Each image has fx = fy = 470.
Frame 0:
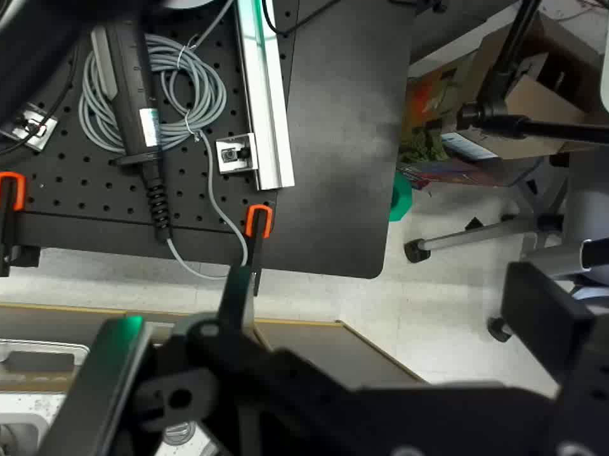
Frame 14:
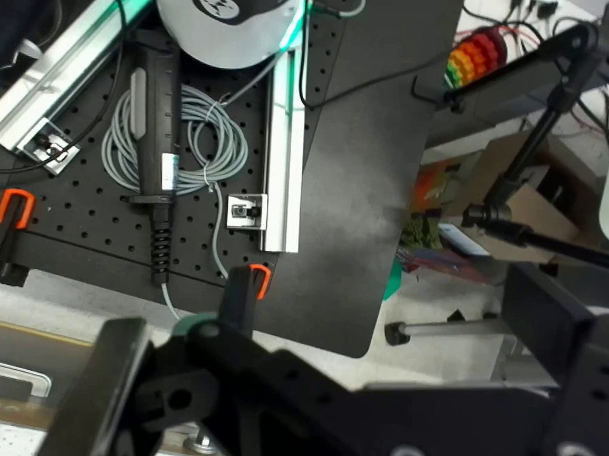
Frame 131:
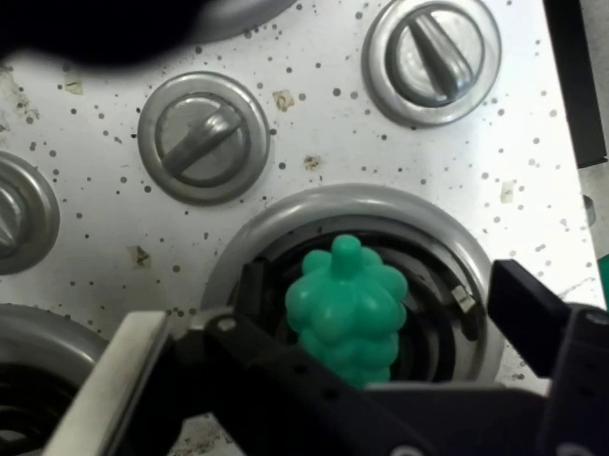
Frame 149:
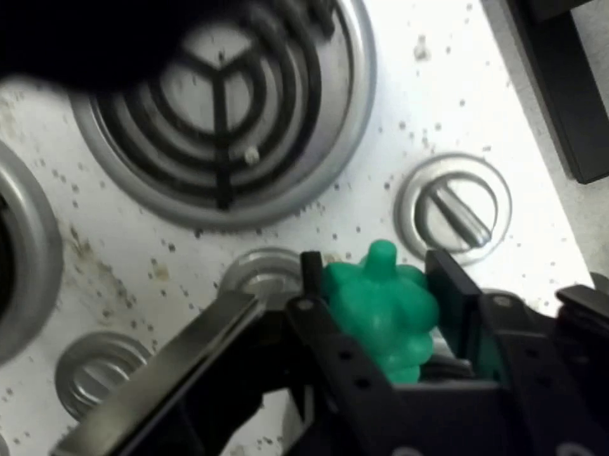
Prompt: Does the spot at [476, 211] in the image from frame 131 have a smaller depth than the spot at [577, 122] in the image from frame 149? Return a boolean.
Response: True

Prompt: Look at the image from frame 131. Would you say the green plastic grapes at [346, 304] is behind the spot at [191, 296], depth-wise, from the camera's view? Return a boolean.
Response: False

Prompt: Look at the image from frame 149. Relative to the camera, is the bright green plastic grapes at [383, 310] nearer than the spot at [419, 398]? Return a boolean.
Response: False

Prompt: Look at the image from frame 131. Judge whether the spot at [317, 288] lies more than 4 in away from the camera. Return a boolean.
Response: True

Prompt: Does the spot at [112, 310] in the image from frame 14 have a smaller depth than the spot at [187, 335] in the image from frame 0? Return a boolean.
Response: False

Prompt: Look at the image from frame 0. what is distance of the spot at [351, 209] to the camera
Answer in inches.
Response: 23.2 in.

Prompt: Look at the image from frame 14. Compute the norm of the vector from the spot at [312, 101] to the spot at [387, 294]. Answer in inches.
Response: 27.3 in.

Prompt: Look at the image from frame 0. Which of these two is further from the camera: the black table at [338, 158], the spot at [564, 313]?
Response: The black table at [338, 158].

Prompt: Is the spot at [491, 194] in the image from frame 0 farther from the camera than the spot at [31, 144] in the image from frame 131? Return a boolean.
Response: True

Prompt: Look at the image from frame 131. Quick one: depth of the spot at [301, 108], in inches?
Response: 7.5 in.

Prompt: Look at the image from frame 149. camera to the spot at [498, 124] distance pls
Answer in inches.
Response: 8.4 in.

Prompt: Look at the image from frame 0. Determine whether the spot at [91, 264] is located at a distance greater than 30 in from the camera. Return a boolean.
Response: True

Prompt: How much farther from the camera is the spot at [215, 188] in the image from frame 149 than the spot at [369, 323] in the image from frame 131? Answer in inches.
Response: 2.5 in.

